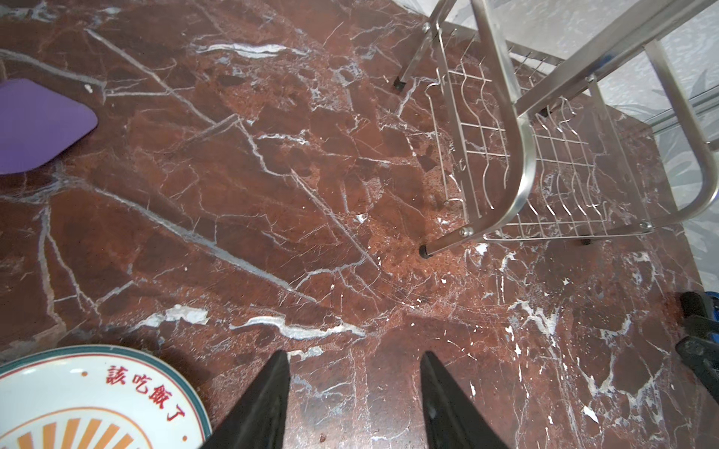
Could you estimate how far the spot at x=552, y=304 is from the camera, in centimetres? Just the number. 35.6
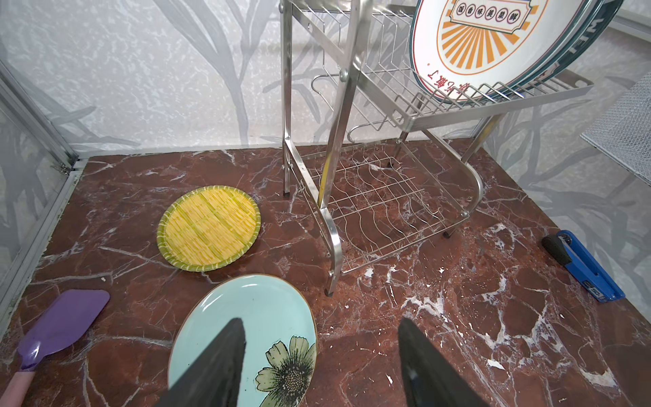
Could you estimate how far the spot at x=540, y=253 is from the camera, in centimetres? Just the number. 54.1
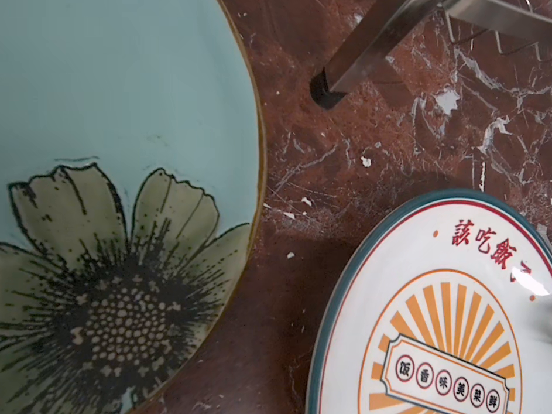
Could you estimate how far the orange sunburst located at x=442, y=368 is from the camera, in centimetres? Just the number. 19.5
